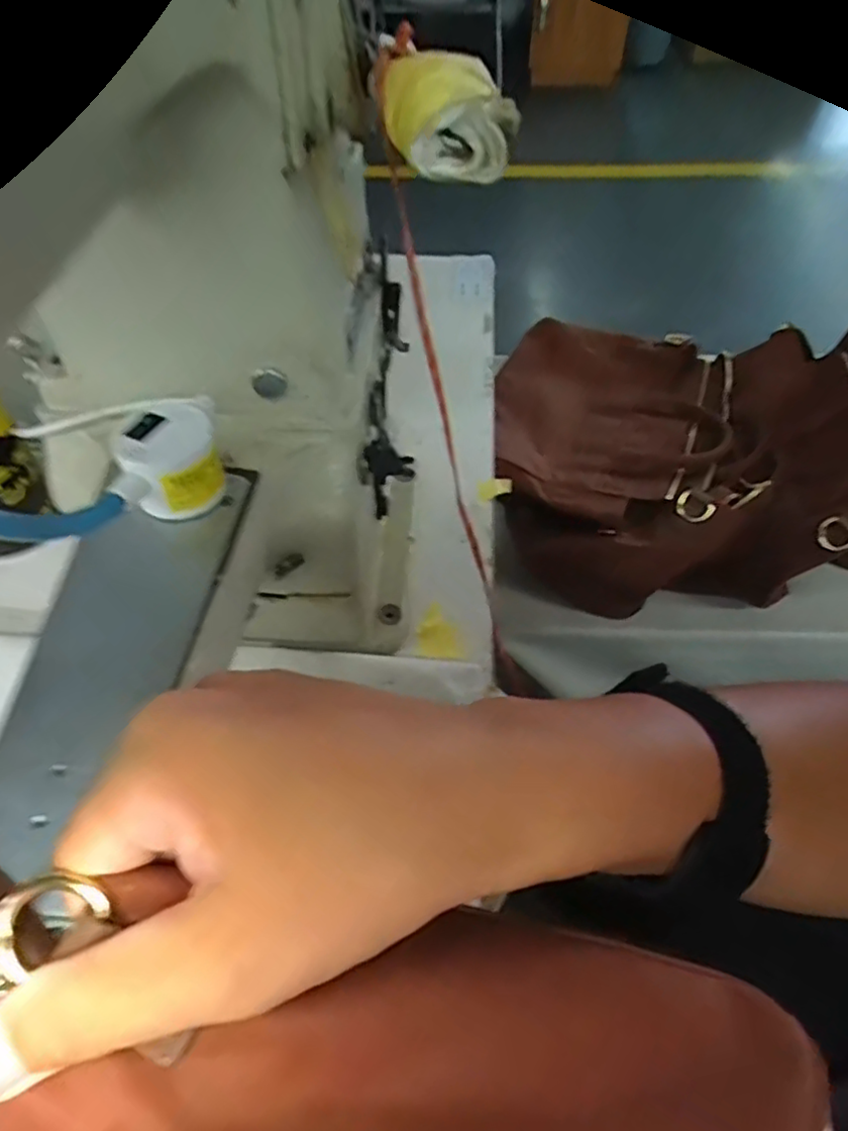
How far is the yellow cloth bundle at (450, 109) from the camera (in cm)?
21.9
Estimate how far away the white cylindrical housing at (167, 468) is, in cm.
26.3
